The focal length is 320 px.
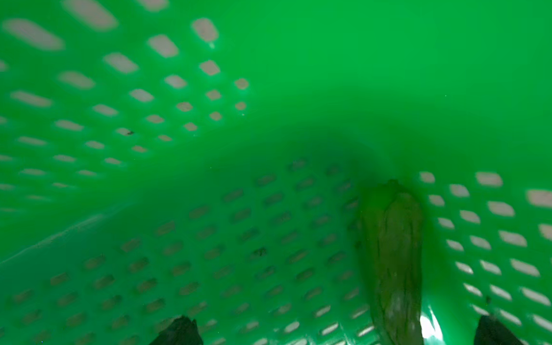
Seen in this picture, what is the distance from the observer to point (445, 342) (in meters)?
0.116

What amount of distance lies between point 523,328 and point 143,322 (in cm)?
12.3

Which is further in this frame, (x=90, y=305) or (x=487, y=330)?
(x=90, y=305)

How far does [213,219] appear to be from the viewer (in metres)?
0.114

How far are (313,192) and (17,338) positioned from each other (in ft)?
0.341

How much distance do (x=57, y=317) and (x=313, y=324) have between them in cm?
8.3

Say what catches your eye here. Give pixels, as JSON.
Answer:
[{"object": "green basket", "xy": [490, 29]}]

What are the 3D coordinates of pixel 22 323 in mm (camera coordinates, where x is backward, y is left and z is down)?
(-121, 78, 44)

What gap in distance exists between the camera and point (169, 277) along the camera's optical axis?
11.7 centimetres

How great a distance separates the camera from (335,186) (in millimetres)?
109

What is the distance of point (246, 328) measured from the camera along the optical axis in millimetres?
117

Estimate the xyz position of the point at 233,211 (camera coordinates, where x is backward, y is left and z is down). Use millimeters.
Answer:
(-113, 13, 12)

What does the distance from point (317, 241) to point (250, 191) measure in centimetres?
2.8

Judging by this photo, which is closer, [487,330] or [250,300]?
[487,330]

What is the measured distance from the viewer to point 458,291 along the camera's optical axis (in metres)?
0.109

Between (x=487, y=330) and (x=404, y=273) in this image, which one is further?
(x=404, y=273)

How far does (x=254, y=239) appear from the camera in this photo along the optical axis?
11.3 cm

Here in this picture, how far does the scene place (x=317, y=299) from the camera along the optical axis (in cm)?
11.4
